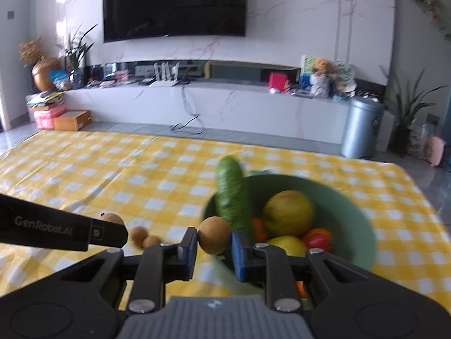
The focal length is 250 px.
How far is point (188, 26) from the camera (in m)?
1.624
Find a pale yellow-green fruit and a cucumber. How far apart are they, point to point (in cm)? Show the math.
Pale yellow-green fruit: at (289, 212), depth ~ 28.5 cm
Cucumber: at (232, 203), depth ~ 26.0 cm
Gap in the image plane ~ 7.2 cm
Depth gap = 28.5 - 26.0 = 2.5 cm
Distance = sqrt(gap in the image plane**2 + depth gap**2) = sqrt(7.2**2 + 2.5**2) = 7.6 cm
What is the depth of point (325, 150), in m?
1.583
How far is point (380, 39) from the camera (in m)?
1.419
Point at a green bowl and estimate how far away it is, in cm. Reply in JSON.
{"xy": [337, 214], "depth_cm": 29.8}
